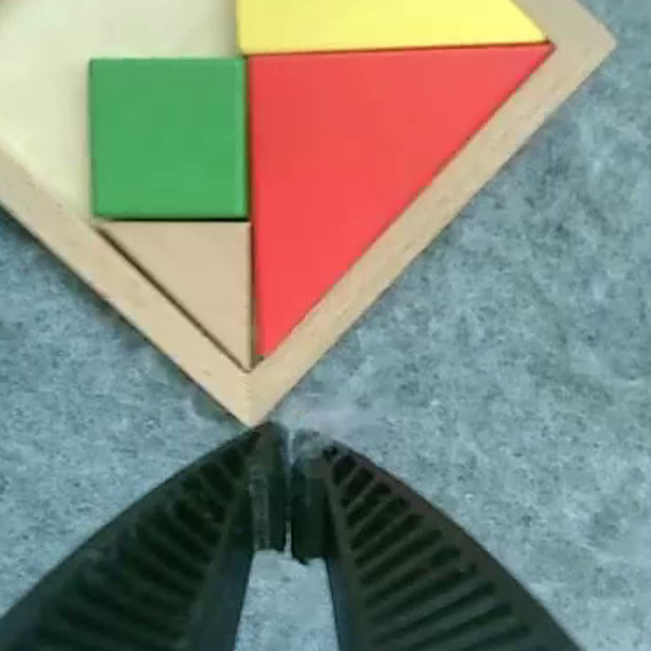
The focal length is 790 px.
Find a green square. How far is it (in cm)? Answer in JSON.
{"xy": [167, 137], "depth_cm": 17.7}
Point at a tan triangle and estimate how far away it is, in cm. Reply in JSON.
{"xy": [199, 271], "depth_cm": 18.3}
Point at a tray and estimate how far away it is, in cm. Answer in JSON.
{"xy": [21, 204], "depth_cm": 18.1}
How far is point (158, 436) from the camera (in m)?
0.195
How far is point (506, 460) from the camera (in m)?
0.195
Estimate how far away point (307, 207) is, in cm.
18.0
